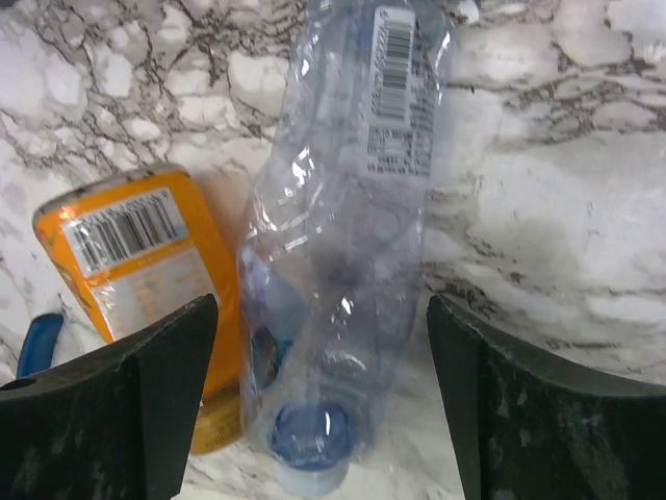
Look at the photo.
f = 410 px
Assuming camera axes x right, y up, z backward, what's the position vector of the bottle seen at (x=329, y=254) with respect to the gripper fingertips, in centimeters? Answer: 0.3, 1.9, 1.0
